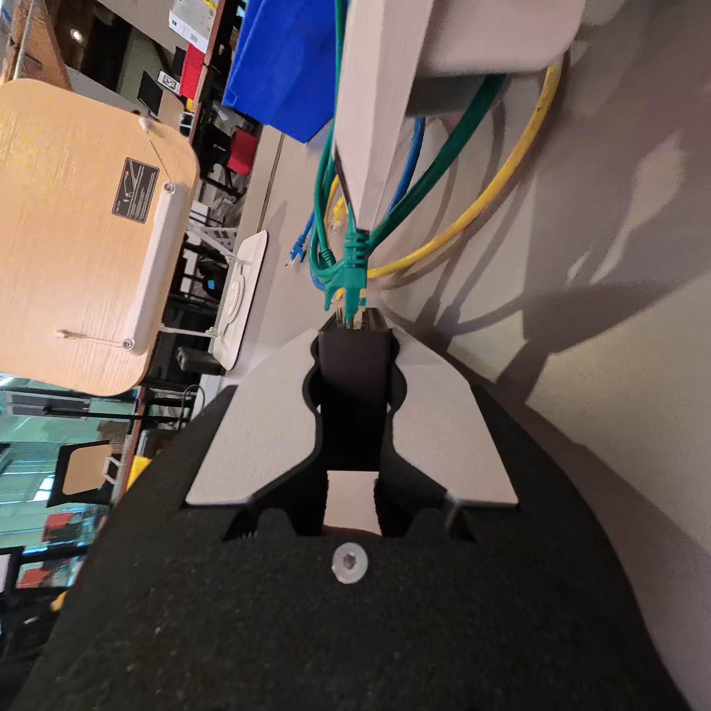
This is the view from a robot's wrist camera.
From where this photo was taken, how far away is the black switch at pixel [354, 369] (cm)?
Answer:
Depth: 9.9 cm.
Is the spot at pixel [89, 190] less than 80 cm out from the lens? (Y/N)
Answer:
Y.
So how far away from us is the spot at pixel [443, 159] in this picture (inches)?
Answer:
Roughly 4.0 in from the viewpoint.
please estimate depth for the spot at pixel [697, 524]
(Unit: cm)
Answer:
The spot at pixel [697, 524] sits about 8.1 cm away.
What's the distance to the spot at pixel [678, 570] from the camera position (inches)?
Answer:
The depth is 3.2 in.
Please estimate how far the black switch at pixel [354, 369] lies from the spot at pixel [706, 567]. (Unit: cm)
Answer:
Approximately 10.8 cm.
